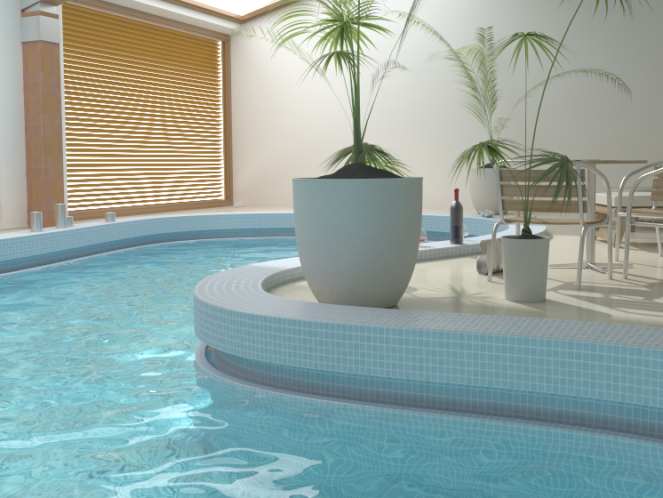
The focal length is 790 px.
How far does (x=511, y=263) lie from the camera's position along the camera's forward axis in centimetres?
405

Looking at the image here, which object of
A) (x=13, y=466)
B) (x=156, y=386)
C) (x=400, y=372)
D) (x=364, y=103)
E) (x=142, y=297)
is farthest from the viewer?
(x=364, y=103)

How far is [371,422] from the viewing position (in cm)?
300

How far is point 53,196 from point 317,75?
5.31 m

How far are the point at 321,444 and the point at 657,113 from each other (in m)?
9.71

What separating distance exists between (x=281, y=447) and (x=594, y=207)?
333cm

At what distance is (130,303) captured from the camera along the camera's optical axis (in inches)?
222

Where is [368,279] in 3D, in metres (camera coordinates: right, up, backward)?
(0.17, -0.14, -3.75)

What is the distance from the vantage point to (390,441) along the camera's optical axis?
9.17 ft

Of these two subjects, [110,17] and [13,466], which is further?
[110,17]

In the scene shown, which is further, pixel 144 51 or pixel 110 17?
pixel 144 51

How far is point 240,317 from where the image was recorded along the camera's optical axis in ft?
11.4

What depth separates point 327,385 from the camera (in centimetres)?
336

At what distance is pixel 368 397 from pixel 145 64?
9.83 meters

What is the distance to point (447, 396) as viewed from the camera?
315 cm

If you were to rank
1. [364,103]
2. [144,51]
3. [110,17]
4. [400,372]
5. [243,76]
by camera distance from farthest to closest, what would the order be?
[243,76], [364,103], [144,51], [110,17], [400,372]

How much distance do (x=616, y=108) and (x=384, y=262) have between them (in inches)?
338

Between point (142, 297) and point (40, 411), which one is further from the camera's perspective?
point (142, 297)

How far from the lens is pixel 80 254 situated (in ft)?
28.1

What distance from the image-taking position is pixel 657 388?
271 cm

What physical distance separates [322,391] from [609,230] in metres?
2.32

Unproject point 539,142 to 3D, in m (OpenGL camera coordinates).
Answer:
(3.09, 1.58, -11.65)

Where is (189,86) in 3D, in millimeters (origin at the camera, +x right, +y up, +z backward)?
(-2384, 2727, -13135)
